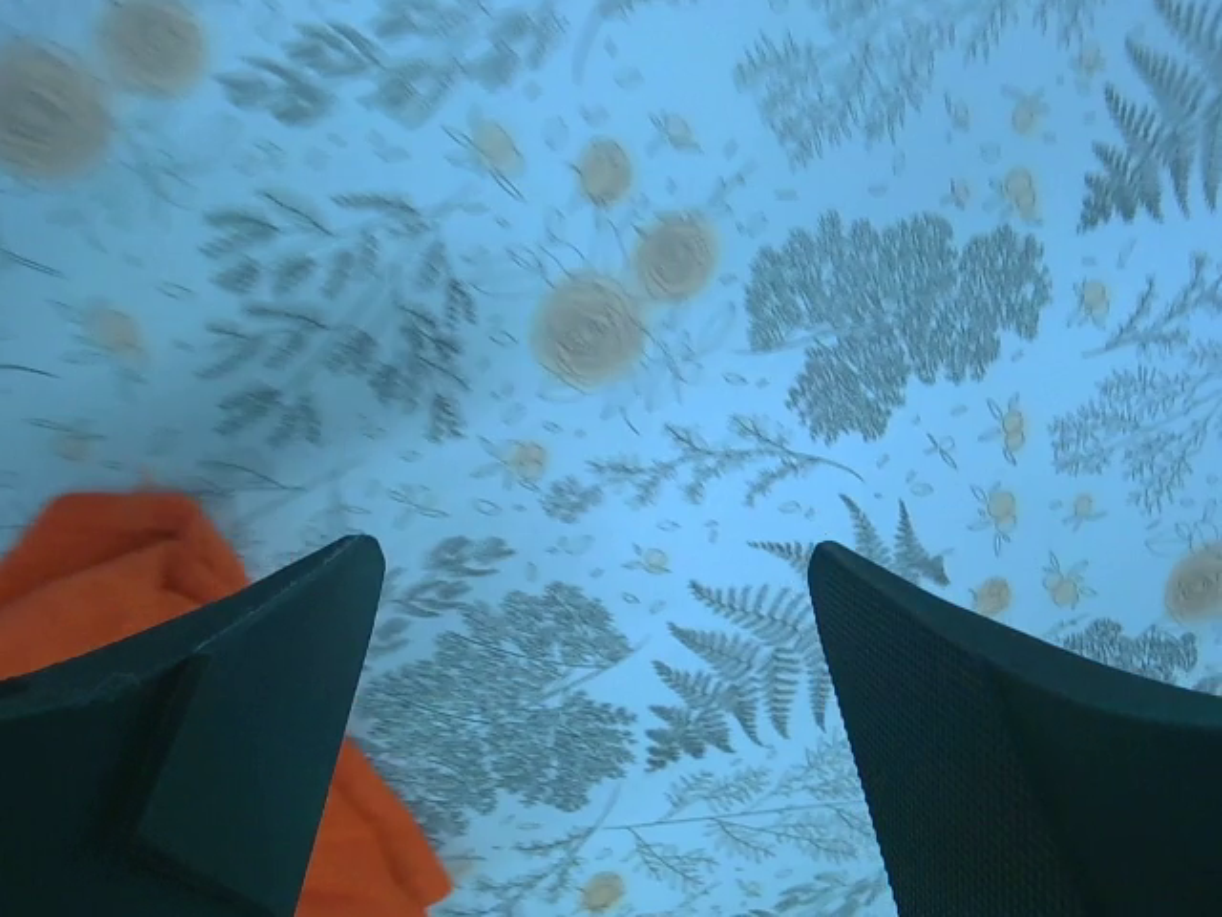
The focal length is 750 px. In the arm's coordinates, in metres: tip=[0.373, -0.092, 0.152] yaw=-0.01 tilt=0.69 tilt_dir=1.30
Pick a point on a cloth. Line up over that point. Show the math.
Cloth: pixel (107, 564)
Where the gripper would land: (517, 437)
Gap right in the picture ≈ -0.134 m
Gap up in the picture ≈ -0.033 m
Picture right, in the arm's axes = (cos(yaw), sin(yaw)) = (cos(-0.01), sin(-0.01)) = (1.000, -0.010)
Picture up, in the arm's axes = (-sin(yaw), cos(yaw)) = (0.010, 1.000)
Move = gap right × picture right + gap up × picture up = -0.134 × (1.000, -0.010) + (-0.033) × (0.010, 1.000) = (-0.134, -0.032) m
Target = tip + move = (0.373, -0.092) + (-0.134, -0.032) = (0.239, -0.124) m
Length of the move = √((-0.134)² + (-0.032)²) = 0.138 m
Lined up to begin with (within 0.02 m)? 0.138 ≥ 0.02, so no
